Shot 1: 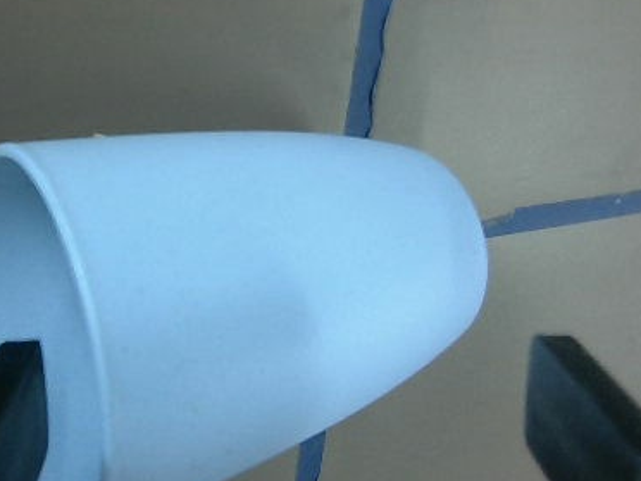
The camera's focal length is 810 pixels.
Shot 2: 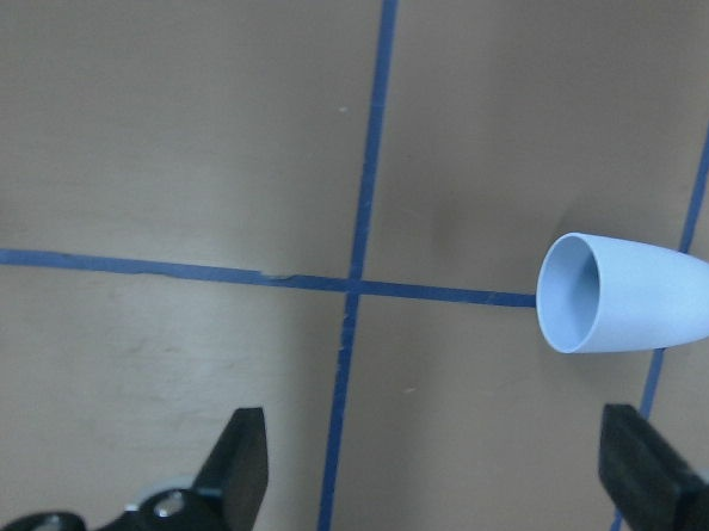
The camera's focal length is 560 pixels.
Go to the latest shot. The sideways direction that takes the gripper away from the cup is left.
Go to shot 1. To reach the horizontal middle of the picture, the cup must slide right.
